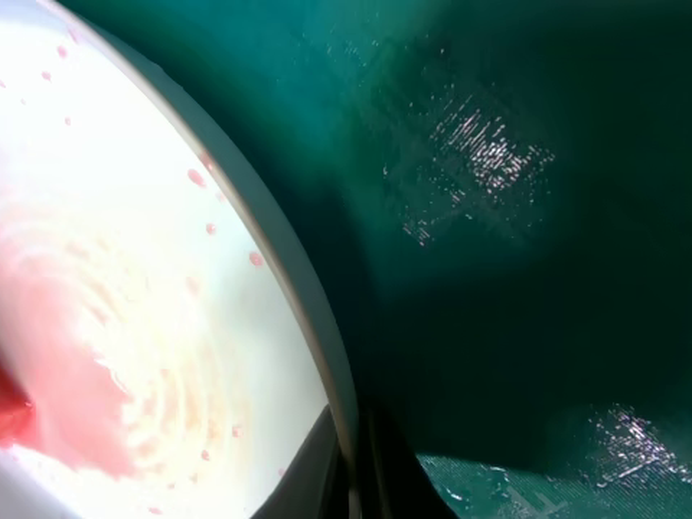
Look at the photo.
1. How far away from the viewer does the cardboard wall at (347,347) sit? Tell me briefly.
I can't answer that: there isn't a cardboard wall in the photo.
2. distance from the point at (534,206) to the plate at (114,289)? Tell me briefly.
I get 9.8 centimetres.
